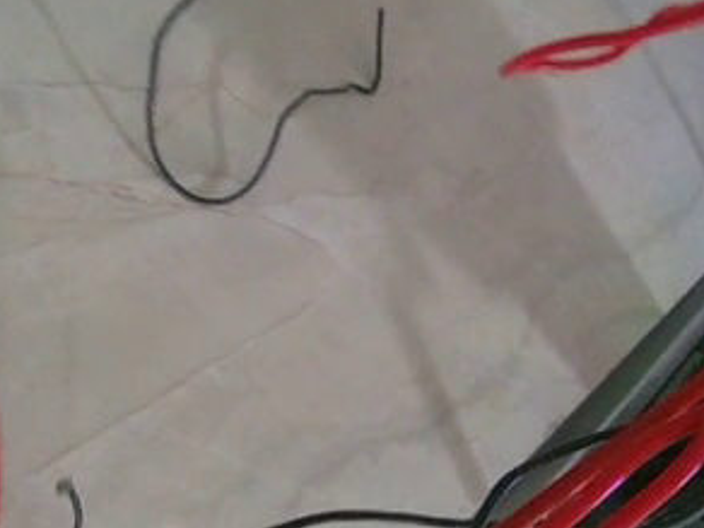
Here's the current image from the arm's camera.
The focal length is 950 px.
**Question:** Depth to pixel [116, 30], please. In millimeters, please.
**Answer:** 252 millimeters

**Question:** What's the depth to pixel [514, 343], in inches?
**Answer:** 13.6 inches

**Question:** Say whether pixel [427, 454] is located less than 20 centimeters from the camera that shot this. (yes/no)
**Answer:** no

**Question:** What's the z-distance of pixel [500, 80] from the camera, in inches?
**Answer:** 14.4 inches

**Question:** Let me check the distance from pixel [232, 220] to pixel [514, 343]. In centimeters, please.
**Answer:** 12.8 centimeters

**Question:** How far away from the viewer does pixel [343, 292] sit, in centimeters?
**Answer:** 29.2 centimeters

